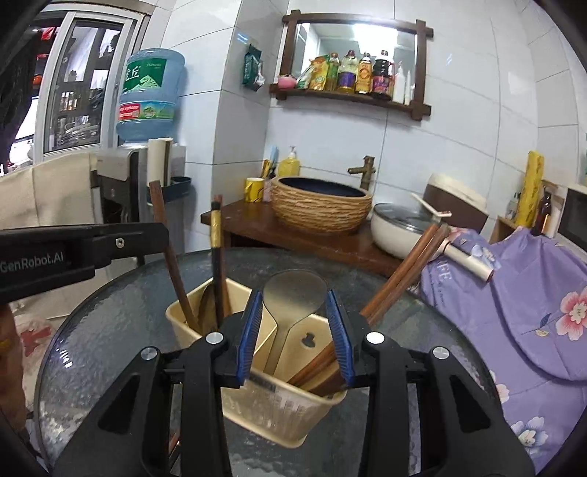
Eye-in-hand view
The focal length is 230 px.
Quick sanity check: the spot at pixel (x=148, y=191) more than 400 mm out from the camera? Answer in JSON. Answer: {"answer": true}
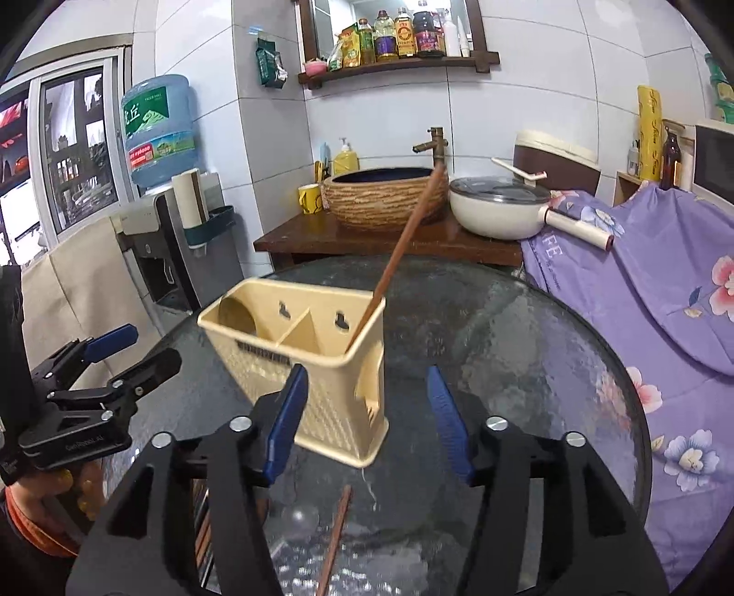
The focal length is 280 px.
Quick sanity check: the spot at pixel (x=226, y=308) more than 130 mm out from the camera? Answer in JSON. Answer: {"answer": true}
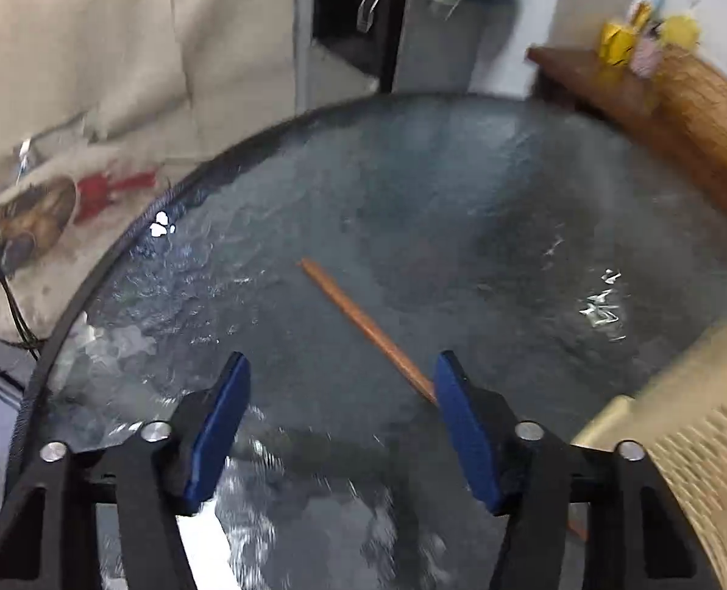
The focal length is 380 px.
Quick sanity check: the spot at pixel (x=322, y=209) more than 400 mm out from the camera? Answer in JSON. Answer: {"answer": false}
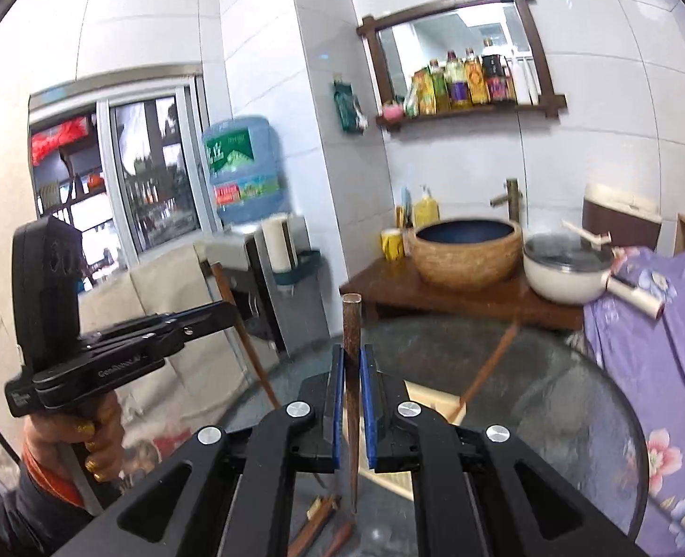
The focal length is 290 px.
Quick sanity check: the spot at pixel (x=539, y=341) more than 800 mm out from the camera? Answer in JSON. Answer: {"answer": false}
